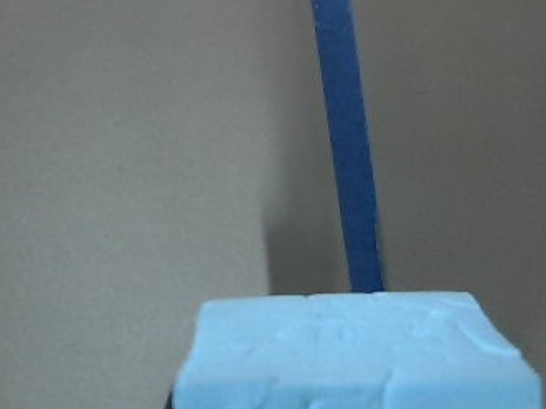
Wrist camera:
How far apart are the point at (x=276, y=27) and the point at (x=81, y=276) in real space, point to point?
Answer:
~0.087m
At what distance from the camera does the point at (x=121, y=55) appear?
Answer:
~0.201m
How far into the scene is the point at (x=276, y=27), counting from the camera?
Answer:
~0.196m
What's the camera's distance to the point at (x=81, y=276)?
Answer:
~0.215m
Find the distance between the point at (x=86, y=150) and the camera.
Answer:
~0.207m
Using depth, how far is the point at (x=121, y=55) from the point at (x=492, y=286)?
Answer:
~0.116m
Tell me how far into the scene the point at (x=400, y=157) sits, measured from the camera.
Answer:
~0.200m
